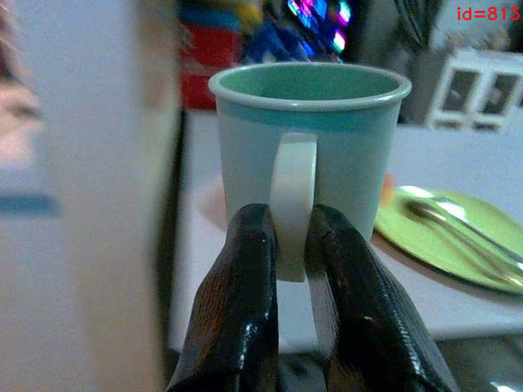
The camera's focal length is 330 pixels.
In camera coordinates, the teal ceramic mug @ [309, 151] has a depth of one hundred two millimetres.
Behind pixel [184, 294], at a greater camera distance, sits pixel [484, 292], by forty-three millimetres.
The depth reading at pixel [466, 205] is four hundred seventy millimetres.
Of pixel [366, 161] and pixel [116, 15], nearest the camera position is pixel [366, 161].
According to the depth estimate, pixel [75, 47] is two hundred eighty-four millimetres from the camera.
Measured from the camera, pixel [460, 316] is two hundred ninety-four millimetres away.
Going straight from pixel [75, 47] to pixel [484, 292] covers four hundred forty-three millimetres.
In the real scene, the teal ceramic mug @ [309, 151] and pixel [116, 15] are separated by two hundred sixty-one millimetres, point to point.
